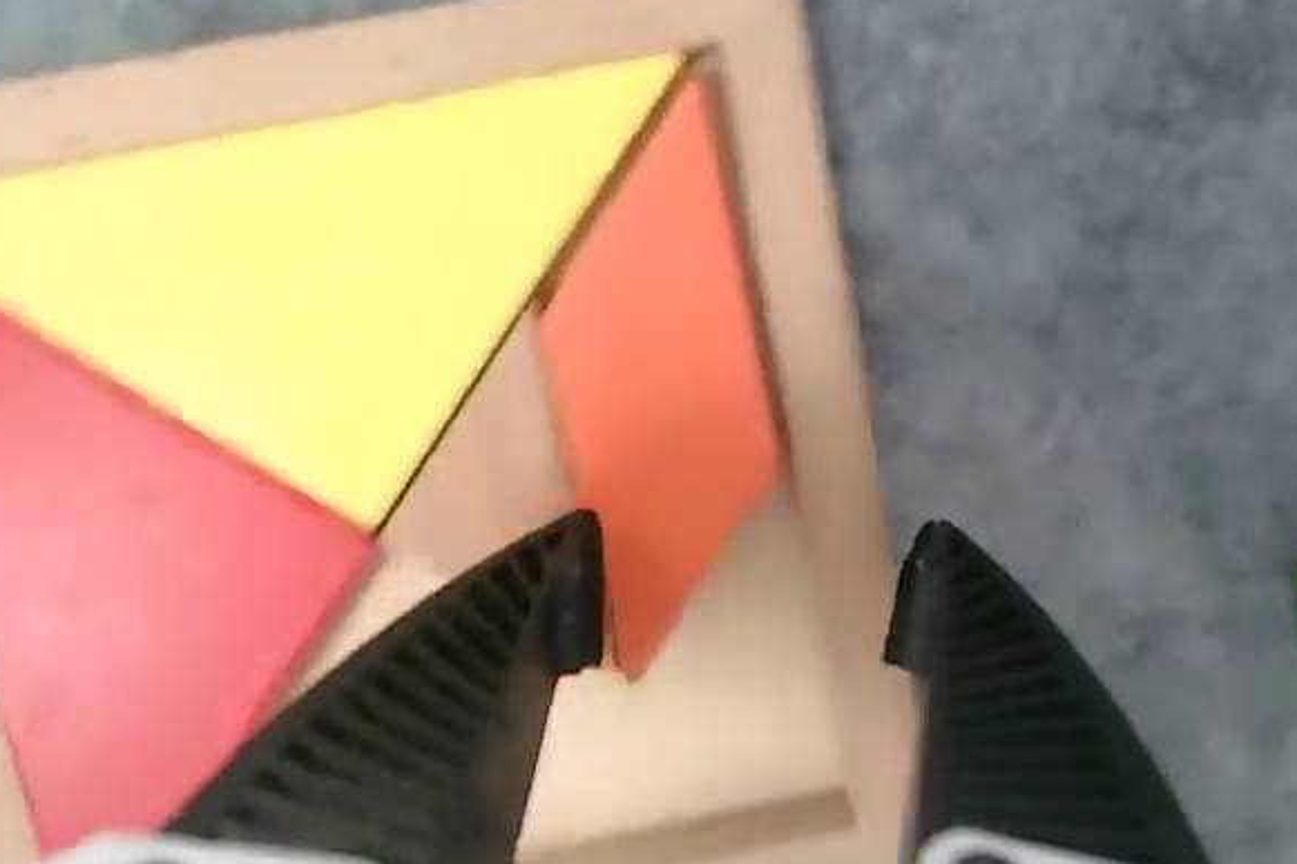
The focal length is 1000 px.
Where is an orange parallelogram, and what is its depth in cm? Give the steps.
Location: (661, 407)
Edges: (552, 398), (767, 355)
Size in pixels = sqrt((767 - 552)^2 + (398 - 355)^2) = 219 px
Actual size: about 2.7 cm
Distance = focal length * actual size / size in pixels = 1000 * 2.7 / 219 = 12.3 cm
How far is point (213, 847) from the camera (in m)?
0.075
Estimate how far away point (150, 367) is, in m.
0.119
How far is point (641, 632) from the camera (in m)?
0.128
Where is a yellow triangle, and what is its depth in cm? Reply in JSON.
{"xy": [311, 271], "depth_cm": 11.9}
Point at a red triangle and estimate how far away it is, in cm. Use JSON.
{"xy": [114, 608], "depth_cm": 12.2}
